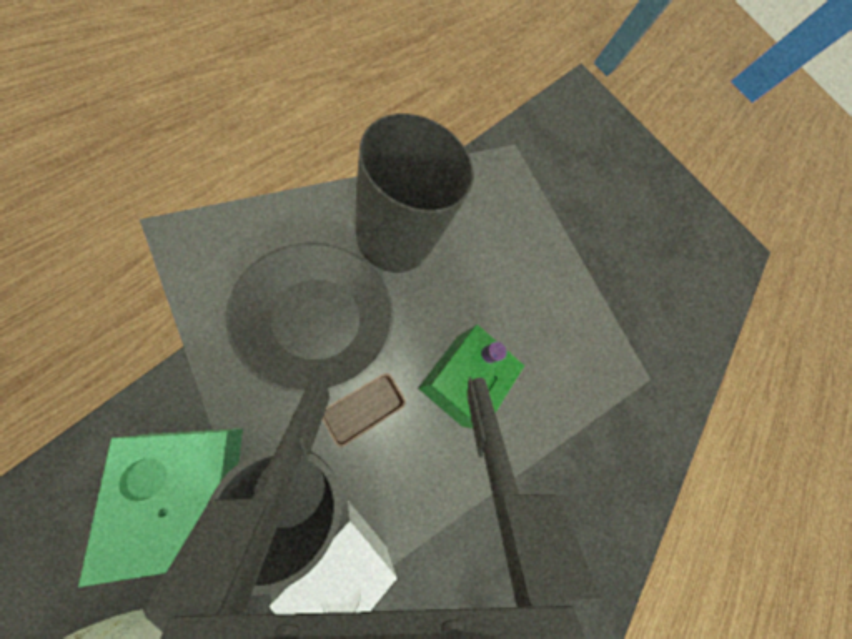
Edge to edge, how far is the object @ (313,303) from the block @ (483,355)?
5.2 cm
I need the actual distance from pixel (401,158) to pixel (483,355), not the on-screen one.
21.4 cm
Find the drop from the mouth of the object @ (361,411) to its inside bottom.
2.6 cm
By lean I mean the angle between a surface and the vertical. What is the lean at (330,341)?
90°
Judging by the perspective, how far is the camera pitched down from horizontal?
68°
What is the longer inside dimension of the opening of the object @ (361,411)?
6.9 cm
